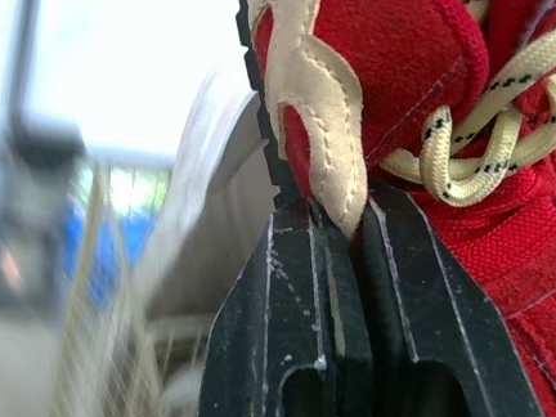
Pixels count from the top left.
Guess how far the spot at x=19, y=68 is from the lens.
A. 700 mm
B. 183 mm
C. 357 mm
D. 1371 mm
A.
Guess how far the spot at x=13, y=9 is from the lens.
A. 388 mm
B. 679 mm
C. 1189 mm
B.
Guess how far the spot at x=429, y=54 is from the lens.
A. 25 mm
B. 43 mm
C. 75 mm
C.
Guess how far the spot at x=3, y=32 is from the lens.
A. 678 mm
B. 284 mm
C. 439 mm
A.
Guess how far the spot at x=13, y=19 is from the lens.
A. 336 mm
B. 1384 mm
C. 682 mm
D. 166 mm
C.
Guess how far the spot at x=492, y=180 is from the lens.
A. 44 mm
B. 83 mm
B.
